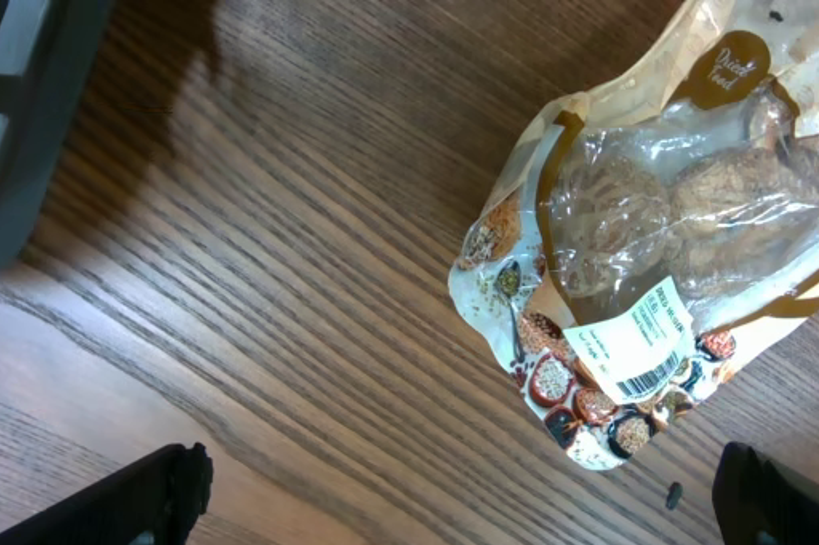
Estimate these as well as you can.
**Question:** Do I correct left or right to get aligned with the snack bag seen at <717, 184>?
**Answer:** Right

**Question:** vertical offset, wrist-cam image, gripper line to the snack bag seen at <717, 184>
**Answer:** Up by 3.3 cm

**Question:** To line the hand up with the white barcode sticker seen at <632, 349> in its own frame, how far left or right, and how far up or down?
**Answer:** Right by 5.7 cm and down by 2.0 cm

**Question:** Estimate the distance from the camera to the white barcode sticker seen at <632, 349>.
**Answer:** 16.9 cm

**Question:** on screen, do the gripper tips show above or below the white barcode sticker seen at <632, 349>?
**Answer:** Below

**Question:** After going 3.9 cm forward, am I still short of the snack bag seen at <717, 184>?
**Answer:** Yes

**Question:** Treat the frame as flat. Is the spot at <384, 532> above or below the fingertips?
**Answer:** Below

